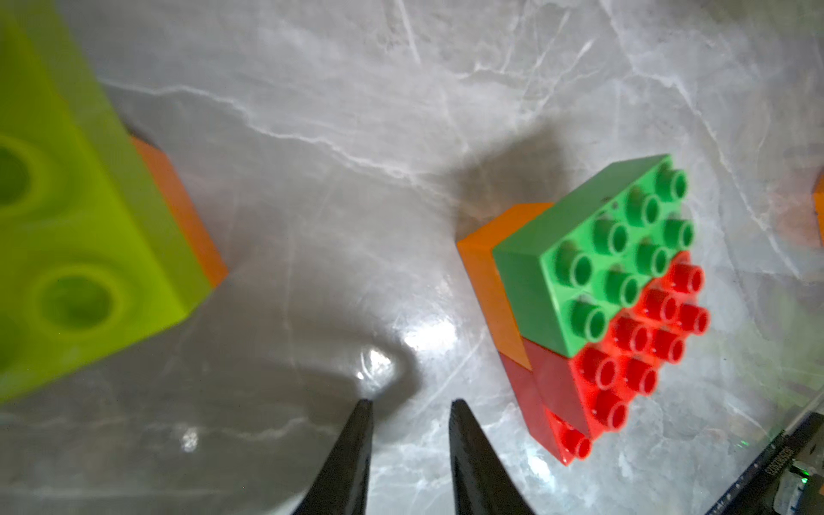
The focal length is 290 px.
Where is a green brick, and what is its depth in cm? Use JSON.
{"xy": [579, 262], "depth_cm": 7.6}
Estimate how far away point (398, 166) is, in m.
0.096
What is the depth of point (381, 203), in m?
0.095
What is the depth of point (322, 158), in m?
0.087
